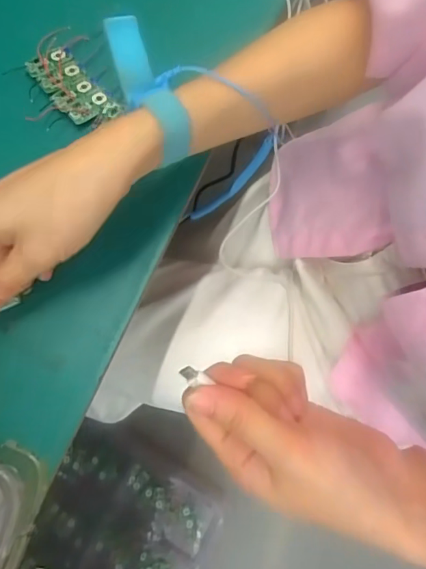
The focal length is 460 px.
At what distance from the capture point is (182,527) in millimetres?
915

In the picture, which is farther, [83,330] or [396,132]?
[83,330]

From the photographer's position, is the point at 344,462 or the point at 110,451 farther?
the point at 110,451

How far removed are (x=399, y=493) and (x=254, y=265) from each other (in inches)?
11.05

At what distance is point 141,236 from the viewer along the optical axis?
0.327m

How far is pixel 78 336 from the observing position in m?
0.312

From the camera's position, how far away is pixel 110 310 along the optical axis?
1.036ft

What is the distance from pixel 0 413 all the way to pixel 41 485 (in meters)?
0.049

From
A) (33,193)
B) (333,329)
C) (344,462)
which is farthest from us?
(333,329)

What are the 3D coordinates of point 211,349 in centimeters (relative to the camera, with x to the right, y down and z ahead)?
(-0.1, 5.6, 46.4)

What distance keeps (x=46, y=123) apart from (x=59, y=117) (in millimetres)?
10

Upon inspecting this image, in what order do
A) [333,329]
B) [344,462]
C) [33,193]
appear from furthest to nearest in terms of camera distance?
1. [333,329]
2. [344,462]
3. [33,193]

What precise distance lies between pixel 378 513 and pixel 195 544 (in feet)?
2.438

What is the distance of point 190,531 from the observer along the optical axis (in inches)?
35.93

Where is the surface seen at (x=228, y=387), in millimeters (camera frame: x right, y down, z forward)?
(8, 50, 258)

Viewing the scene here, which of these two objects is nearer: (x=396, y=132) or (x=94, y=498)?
(x=396, y=132)

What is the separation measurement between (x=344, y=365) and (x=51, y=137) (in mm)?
312

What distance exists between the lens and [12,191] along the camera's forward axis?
230 mm

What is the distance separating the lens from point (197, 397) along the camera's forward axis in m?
0.254

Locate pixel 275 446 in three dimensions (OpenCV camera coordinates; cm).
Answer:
(3.1, 7.5, 24.5)

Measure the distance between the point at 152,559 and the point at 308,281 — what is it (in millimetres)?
678

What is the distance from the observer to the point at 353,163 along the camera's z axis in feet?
1.284

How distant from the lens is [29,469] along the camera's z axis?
301 millimetres
